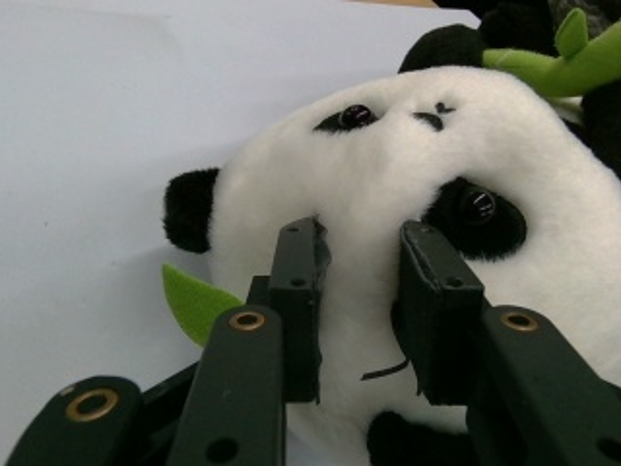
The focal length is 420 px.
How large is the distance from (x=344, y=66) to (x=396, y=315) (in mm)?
267

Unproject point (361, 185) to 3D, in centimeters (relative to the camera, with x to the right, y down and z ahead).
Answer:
(1.2, -1.1, 9.8)

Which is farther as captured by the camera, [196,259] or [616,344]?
[196,259]

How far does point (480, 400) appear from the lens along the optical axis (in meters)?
0.07

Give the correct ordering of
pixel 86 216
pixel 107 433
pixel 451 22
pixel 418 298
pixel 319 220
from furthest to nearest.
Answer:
pixel 451 22
pixel 86 216
pixel 319 220
pixel 418 298
pixel 107 433

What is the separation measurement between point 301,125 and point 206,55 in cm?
16.9

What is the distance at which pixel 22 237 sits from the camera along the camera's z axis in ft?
0.49

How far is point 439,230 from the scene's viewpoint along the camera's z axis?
10.0 cm

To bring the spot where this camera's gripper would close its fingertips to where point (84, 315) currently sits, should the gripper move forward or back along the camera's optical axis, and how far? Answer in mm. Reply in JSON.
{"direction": "forward", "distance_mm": 31}

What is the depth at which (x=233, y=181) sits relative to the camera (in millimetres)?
129

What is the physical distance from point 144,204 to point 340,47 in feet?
0.75

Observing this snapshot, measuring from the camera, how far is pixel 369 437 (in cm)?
10.0

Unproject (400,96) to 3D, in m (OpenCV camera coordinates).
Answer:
(0.023, -0.035, 0.108)

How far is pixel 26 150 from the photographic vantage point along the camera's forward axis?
17.1cm

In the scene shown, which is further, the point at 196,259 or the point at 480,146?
the point at 196,259

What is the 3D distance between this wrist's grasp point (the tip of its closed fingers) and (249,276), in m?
0.03

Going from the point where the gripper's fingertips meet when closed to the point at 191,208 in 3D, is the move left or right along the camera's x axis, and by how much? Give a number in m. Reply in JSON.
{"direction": "left", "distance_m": 0.052}

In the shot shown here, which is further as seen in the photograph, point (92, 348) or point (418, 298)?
point (92, 348)

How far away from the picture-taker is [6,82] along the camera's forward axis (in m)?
0.19

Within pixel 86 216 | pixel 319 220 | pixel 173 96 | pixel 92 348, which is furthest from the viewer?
pixel 173 96

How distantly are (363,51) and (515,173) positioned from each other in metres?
0.29

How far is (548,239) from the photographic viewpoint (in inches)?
3.69

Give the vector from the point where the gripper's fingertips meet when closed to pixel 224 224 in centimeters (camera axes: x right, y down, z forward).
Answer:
(-3.9, -1.0, 1.7)

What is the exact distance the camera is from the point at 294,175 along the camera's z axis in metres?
0.11

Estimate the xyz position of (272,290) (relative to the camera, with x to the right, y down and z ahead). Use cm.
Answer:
(-0.7, 1.0, 7.5)

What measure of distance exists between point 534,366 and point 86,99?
0.695ft

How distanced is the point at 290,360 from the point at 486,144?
0.07m
